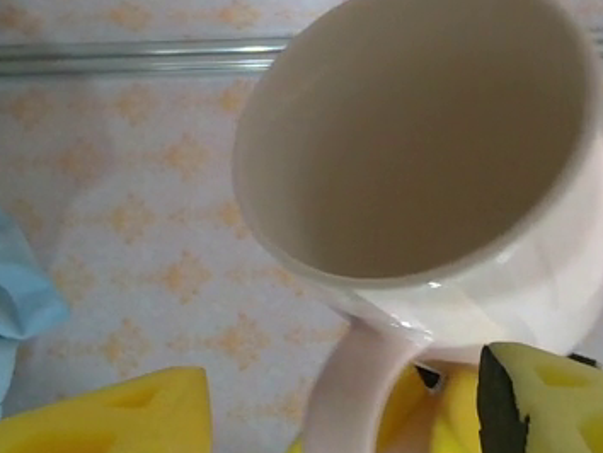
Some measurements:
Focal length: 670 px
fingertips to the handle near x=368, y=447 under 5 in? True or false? True.
